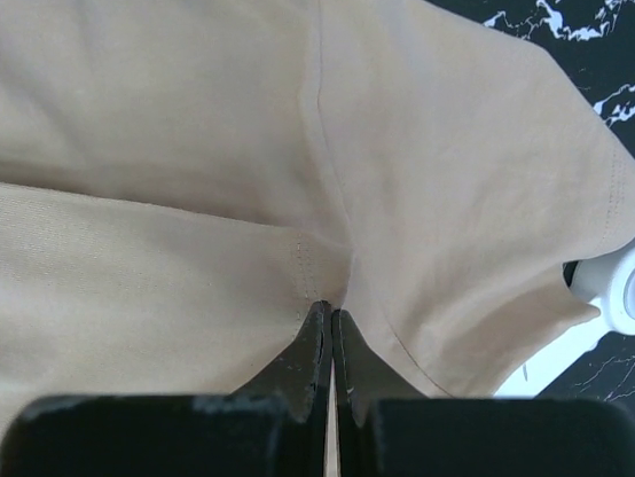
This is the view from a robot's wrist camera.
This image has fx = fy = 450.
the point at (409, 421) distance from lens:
3.2 cm
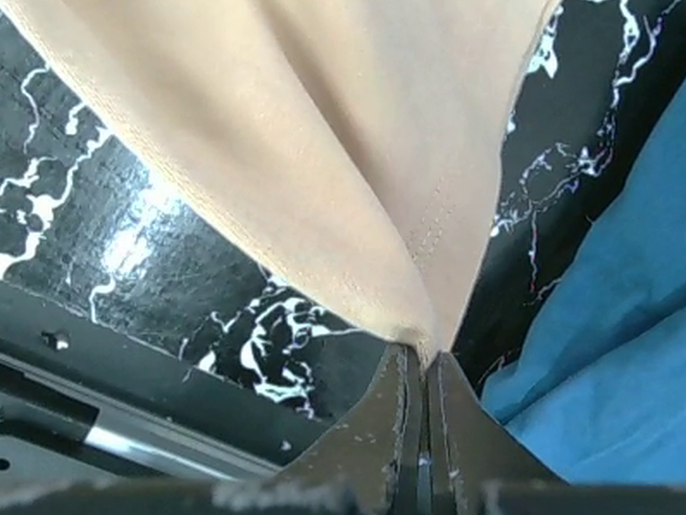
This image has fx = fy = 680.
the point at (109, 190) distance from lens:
25.4 cm
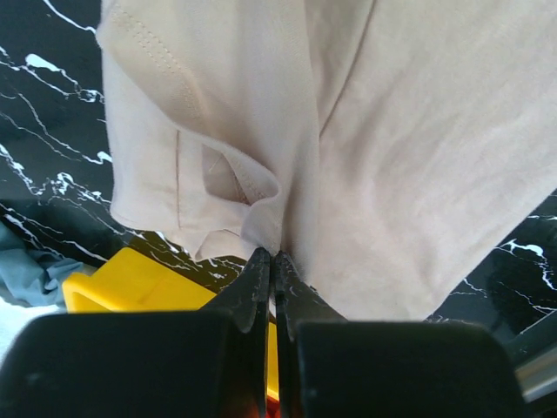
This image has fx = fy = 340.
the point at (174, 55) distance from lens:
15.0 cm
